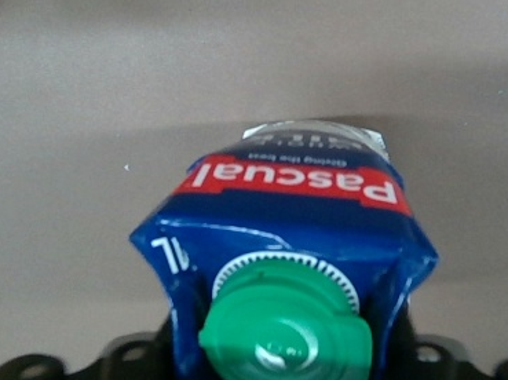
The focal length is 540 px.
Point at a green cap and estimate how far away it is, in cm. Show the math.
Pixel: (284, 335)
Opposite edges: (212, 303), (369, 370)
Size in the image = sqrt((369 - 212)^2 + (370 - 303)^2) = 171 px
Physical size: about 3.4 cm
Depth = focal length * physical size / size in the image = 540 * 3.4 / 171 = 10.7 cm
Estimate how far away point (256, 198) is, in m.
0.117
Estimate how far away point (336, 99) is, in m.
0.293
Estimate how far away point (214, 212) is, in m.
0.111
